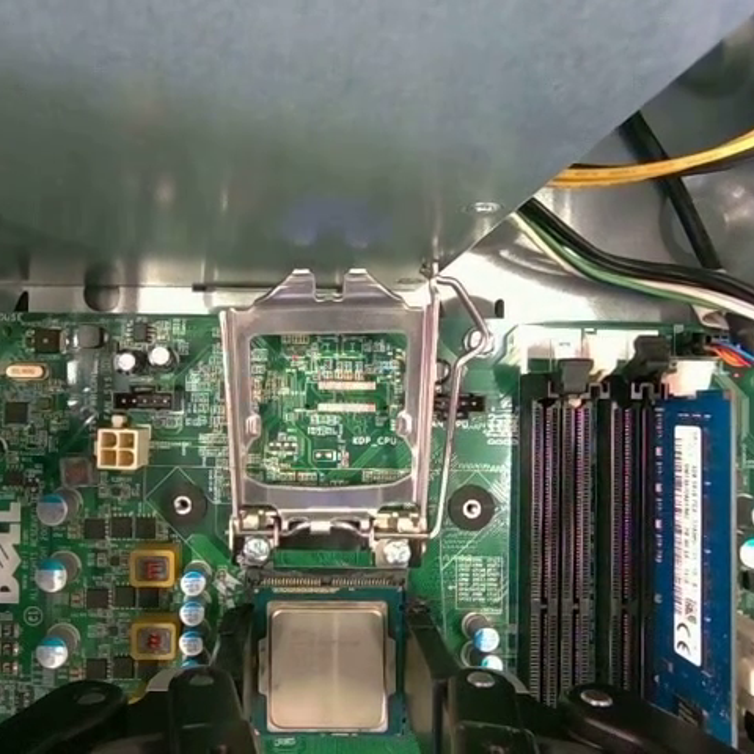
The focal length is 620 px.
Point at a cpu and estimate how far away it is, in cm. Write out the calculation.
Position in the image: (325, 663)
Edge pixels: (269, 666), (387, 666)
Size in pixels = 387 - 269 = 118 px
Real size ~ 2.9 cm
Depth = focal length * real size / size in pixels = 620 * 2.9 / 118 = 15.2 cm
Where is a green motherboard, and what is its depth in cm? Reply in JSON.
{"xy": [25, 472], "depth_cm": 16.3}
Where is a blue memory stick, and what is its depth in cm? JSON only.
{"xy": [691, 533], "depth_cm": 14.1}
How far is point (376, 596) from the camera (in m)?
0.155
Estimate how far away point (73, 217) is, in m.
0.105
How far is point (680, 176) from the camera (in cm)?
17.5
